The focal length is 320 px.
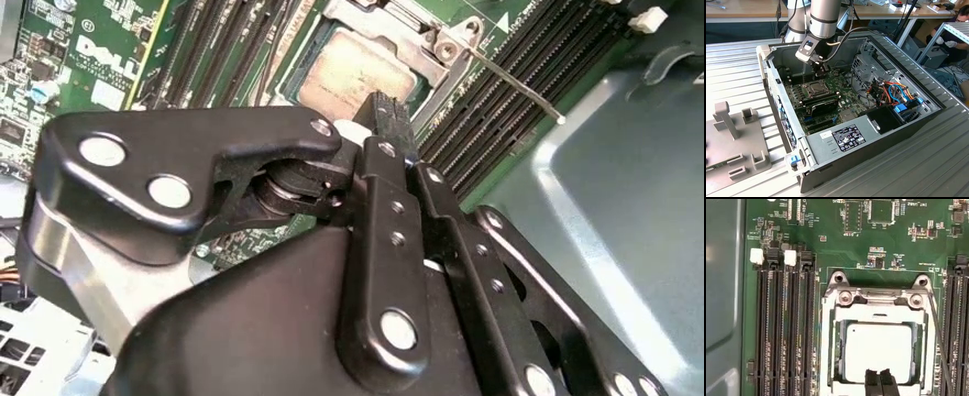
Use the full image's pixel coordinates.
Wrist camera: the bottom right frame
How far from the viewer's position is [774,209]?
0.684ft

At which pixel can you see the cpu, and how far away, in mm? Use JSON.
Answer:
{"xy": [878, 348], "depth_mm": 206}

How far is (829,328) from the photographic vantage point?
0.698ft

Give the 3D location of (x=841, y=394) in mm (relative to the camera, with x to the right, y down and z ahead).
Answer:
(3, 64, 213)

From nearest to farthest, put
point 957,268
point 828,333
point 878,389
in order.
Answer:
point 878,389, point 957,268, point 828,333

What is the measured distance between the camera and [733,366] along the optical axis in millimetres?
213

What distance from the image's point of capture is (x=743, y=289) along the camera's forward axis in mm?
214

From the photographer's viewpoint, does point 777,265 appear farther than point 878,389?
Yes

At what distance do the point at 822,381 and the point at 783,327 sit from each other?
4.5 cm

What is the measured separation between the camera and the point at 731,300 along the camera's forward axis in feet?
0.669

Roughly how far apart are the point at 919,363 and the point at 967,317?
4.5cm

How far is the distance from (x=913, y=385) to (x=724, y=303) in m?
0.131

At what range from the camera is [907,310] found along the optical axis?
0.668 ft

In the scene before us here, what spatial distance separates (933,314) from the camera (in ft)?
0.644

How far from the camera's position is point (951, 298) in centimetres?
20.6

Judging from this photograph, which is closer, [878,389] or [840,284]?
[878,389]

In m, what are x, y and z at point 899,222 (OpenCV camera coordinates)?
(0.041, -0.050, 0.205)
